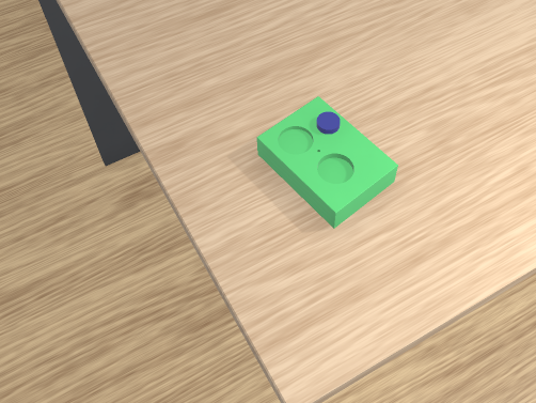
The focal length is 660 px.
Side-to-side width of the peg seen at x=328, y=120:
3.3 cm
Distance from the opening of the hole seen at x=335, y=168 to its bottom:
1.0 cm
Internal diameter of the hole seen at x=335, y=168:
5.0 cm
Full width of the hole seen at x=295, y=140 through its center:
4.9 cm
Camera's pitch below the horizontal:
58 degrees
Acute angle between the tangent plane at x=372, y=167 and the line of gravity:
90 degrees
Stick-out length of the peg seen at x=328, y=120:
1.0 cm
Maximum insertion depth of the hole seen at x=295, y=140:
0.7 cm
